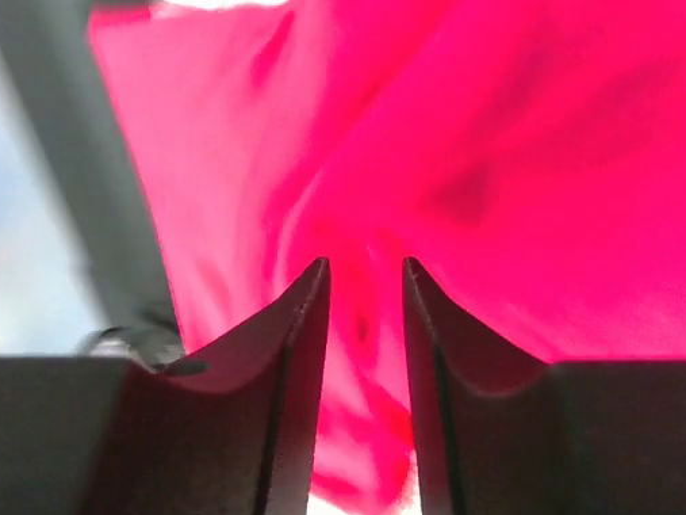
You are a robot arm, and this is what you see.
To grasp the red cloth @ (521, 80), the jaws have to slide right.
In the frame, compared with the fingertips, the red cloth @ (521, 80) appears higher.
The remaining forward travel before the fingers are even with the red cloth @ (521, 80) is 24 millimeters.
